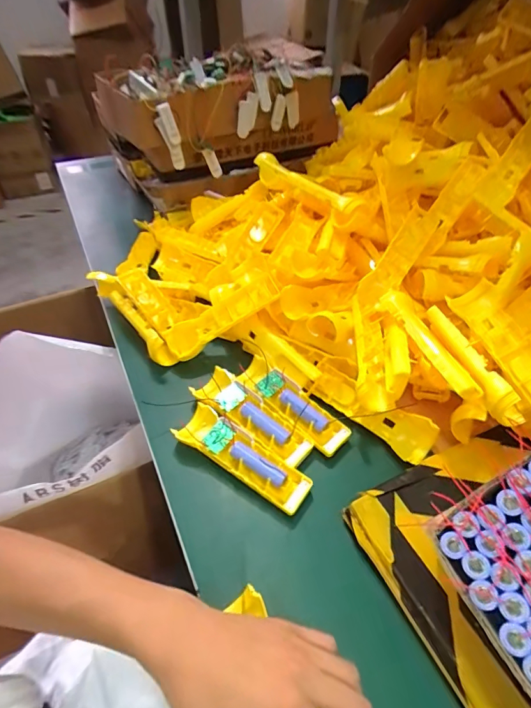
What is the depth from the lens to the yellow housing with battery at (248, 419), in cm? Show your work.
Opposite edges: (206, 382), (309, 455)
Physical size across the view ≈ 14.8 cm
Size in pixels = √((309 - 206)² + (455 - 382)²) = 126 px
Focal length ≈ 390 px
Depth = focal length × physical size / size in pixels = 390 × 14.8 / 126 = 45.8 cm
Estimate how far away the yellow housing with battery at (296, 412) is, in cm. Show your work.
Opposite edges: (247, 368), (342, 446)
Physical size across the view ≈ 14.9 cm
Size in pixels = √((342 - 247)² + (446 - 368)²) = 123 px
Depth = focal length × physical size / size in pixels = 390 × 14.9 / 123 = 47.2 cm
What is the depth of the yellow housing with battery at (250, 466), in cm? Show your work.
Opposite edges: (189, 420), (306, 498)
Physical size across the view ≈ 15.2 cm
Size in pixels = √((306 - 189)² + (498 - 420)²) = 141 px
Depth = focal length × physical size / size in pixels = 390 × 15.2 / 141 = 42.0 cm
